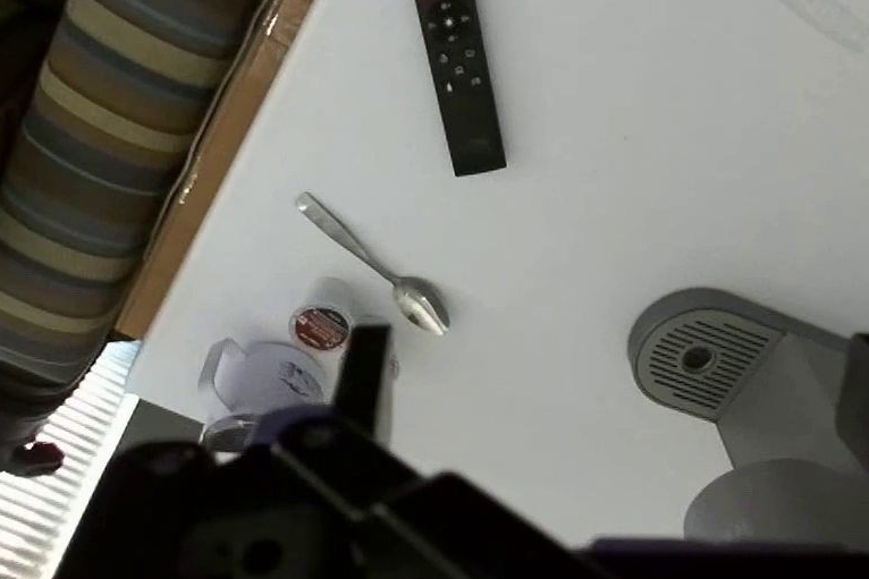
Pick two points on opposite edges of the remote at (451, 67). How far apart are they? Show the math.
Actual size: about 3.8 cm
Endpoints: (430, 72), (485, 60)
Size in pixels = sqrt((485 - 430)^2 + (72 - 60)^2) = 56 px
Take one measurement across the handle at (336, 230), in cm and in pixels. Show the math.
Actual size: about 10.0 cm
Endpoints: (298, 196), (393, 282)
Size in pixels = sqrt((393 - 298)^2 + (282 - 196)^2) = 128 px
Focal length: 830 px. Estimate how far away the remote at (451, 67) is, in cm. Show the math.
Depth = focal length * actual size / size in pixels = 830 * 3.8 / 56 = 56.3 cm
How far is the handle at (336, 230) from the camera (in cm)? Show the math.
Depth = focal length * actual size / size in pixels = 830 * 10.0 / 128 = 64.8 cm
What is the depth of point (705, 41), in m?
0.577
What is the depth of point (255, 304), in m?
0.670
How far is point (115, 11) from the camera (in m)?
0.599
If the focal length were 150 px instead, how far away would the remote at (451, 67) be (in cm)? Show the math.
Depth = focal length * actual size / size in pixels = 150 * 3.8 / 56 = 10.2 cm
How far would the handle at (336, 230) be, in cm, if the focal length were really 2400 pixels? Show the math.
Depth = focal length * actual size / size in pixels = 2400 * 10.0 / 128 = 187.5 cm
